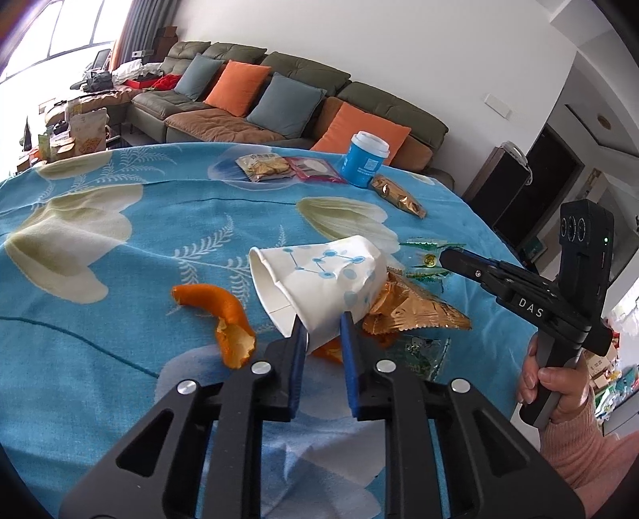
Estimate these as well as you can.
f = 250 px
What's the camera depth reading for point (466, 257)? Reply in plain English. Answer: The image puts point (466, 257) at a depth of 173 millimeters.
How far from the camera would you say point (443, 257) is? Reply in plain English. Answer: The range from the camera to point (443, 257) is 187 millimeters.
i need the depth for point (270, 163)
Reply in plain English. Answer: In camera coordinates, point (270, 163) has a depth of 266 millimeters.
